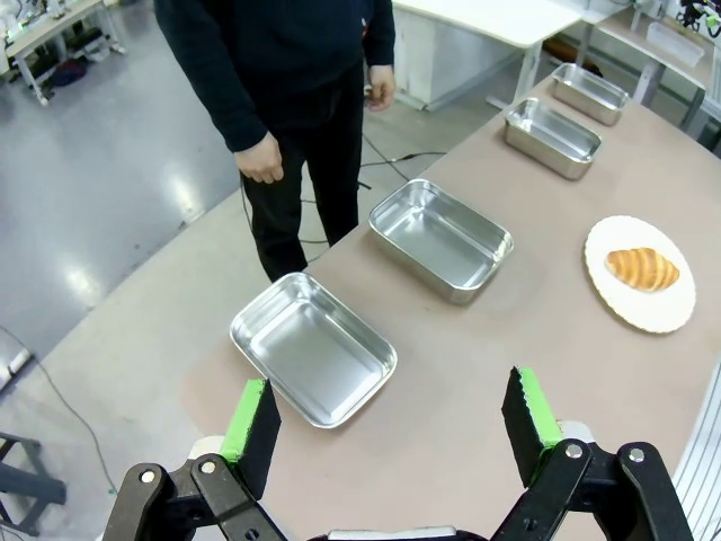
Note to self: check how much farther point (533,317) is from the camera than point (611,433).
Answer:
98 mm
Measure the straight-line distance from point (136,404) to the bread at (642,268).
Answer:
1639 mm
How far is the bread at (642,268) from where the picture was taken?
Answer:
525 mm
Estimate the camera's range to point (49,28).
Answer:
2445 mm
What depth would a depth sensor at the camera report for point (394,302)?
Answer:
552 mm
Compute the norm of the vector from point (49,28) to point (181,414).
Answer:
3738 mm
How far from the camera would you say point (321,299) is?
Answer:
521 mm
